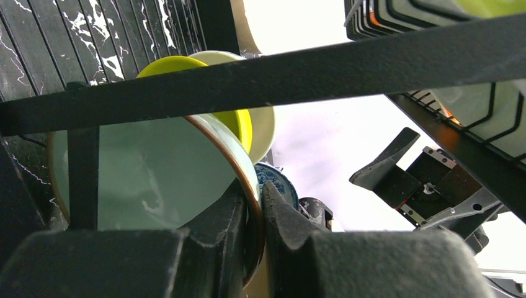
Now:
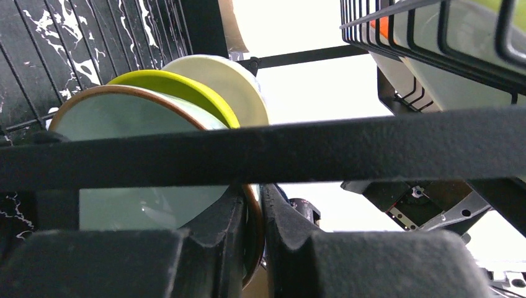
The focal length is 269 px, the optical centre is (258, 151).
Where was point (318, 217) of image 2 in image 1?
[330, 217]
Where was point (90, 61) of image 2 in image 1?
[115, 57]
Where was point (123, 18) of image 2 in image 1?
[145, 21]
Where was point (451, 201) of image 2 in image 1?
[462, 196]
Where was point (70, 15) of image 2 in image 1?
[100, 17]
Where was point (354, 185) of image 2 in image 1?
[363, 180]
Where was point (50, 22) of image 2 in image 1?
[83, 22]
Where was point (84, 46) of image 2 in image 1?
[111, 44]
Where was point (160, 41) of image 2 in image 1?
[178, 43]
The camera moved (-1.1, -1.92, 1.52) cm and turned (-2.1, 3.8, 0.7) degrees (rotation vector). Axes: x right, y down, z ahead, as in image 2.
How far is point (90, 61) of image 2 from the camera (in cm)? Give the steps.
Same point in image 1: (115, 57)
Lens distortion: small
Without the rotation = (115, 57) rotated by (2.1, -3.8, -0.7) degrees = (88, 44)
Shift in y = 44 - 61 = -17 px
Pixels from centre = 44 - 151 = -107 px
Depth = (focal length * move down - pixels from centre * move ahead) / shift = (269 * (-1.92) - (-107) * 1.52) / (-17) = (-516.48 - (-162.64)) / (-17) = -353.84 / (-17) = 20.8 cm
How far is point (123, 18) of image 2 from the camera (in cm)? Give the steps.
Same point in image 1: (145, 21)
Lens distortion: small
Without the rotation = (145, 21) rotated by (2.1, -3.8, -0.7) degrees = (119, 6)
Shift in y = 6 - 18 = -12 px
Pixels from centre = 6 - 151 = -145 px
Depth = (focal length * move down - pixels from centre * move ahead) / shift = (269 * (-1.92) - (-145) * 1.52) / (-12) = (-516.48 - (-220.4)) / (-12) = -296.08 / (-12) = 24.7 cm
